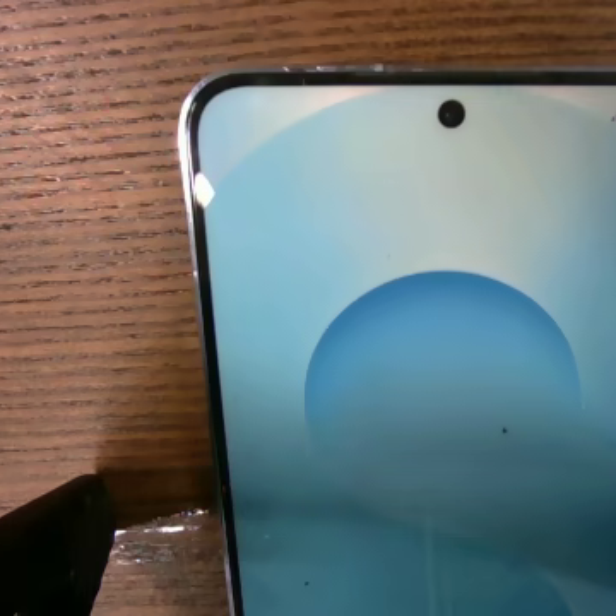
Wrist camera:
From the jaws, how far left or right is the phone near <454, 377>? 1.1 cm right
